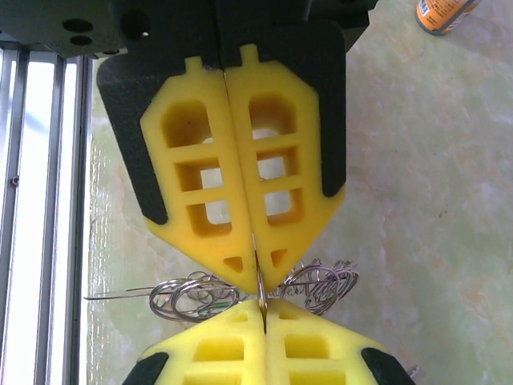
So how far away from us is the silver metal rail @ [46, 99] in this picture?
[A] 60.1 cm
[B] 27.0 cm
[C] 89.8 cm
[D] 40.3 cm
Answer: B
